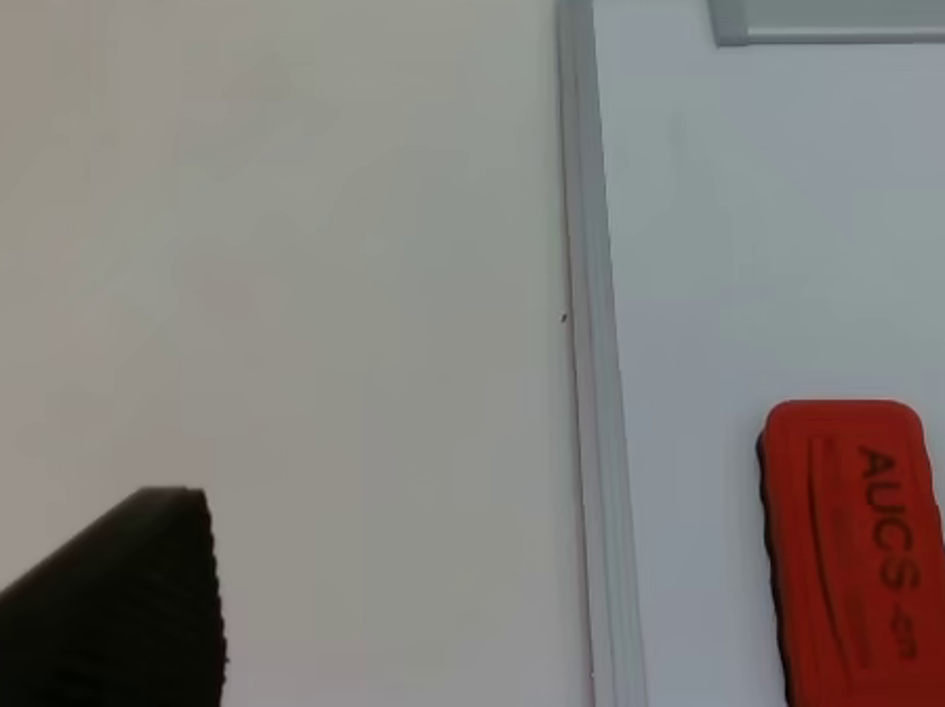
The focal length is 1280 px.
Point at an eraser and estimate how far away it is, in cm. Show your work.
Location: (861, 548)
Edges: (771, 566), (944, 545)
Span in pixels = sqrt((944 - 771)^2 + (566 - 545)^2) = 174 px
True span ≈ 5.7 cm
Depth = focal length * true span / span in pixels = 1280 * 5.7 / 174 = 41.9 cm
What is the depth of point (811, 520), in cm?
42.7
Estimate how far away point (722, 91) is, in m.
0.57
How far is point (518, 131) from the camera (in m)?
0.55
